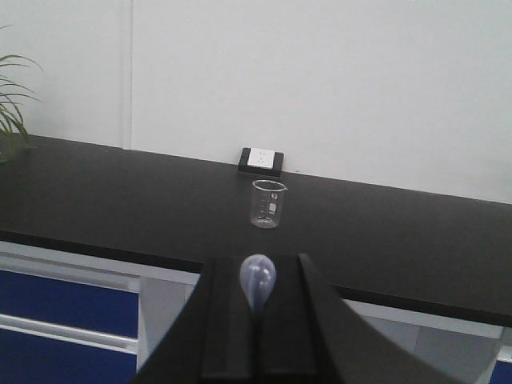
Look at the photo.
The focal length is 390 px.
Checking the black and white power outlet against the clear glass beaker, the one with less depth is the clear glass beaker.
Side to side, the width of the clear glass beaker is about 7cm.
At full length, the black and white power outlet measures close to 15cm.
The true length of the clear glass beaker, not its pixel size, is 12cm.
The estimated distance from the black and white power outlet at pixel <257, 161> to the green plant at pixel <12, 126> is 88cm.
